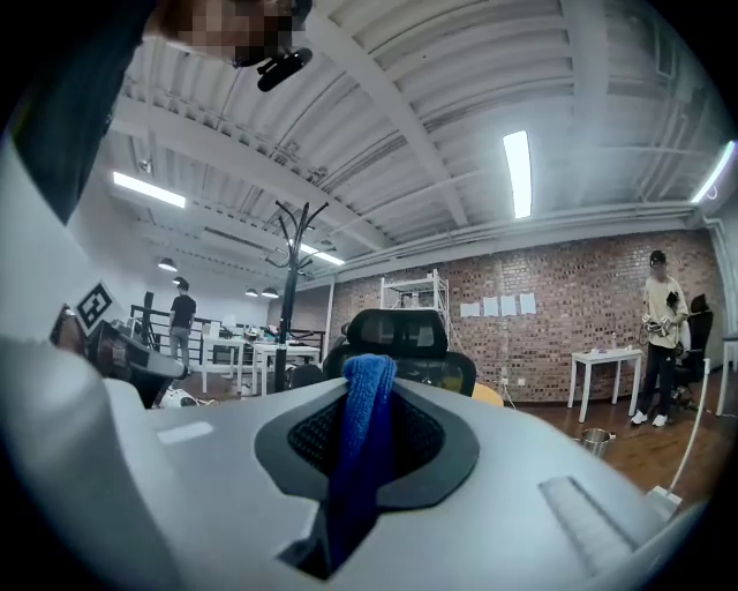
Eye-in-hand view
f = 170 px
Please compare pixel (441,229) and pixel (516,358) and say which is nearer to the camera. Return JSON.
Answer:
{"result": "pixel (516,358)"}
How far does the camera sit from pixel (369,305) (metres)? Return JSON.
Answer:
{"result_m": 4.03}
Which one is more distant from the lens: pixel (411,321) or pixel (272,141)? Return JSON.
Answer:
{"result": "pixel (272,141)"}
